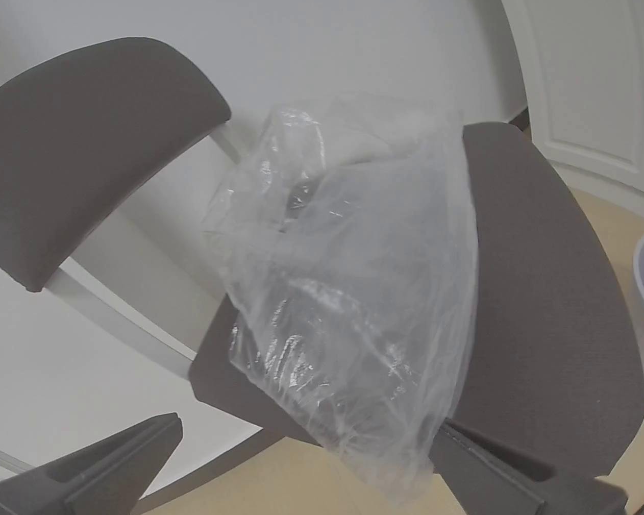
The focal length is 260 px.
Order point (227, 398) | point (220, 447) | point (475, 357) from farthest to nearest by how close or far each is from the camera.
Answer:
point (220, 447)
point (227, 398)
point (475, 357)

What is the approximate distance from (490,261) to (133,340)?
0.320 m

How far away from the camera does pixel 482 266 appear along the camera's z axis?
0.525ft

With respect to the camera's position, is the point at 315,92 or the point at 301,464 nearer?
the point at 301,464

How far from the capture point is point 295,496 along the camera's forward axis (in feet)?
1.468

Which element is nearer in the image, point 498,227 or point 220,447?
point 498,227

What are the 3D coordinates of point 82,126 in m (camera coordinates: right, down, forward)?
(-0.238, -0.144, 0.193)

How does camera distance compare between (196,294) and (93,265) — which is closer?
(93,265)

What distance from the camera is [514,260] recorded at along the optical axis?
0.510 feet

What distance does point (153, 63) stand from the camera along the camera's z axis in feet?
0.919

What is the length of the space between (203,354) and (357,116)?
318mm

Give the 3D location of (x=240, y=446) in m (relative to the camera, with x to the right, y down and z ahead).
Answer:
(-0.192, 0.455, 0.521)

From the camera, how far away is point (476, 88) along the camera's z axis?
0.780 m

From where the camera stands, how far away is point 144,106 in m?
0.258

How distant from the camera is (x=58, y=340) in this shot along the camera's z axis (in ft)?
0.886

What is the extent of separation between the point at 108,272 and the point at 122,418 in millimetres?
303

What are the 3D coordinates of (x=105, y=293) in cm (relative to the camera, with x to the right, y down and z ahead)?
(-27.6, 3.9, 27.0)

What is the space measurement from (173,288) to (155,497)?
0.674 metres

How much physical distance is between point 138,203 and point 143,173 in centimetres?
29.7

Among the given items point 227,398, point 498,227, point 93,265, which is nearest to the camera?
point 498,227

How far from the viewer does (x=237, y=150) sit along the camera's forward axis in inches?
16.48

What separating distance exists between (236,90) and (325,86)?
0.209 m

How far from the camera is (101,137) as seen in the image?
20.9 centimetres
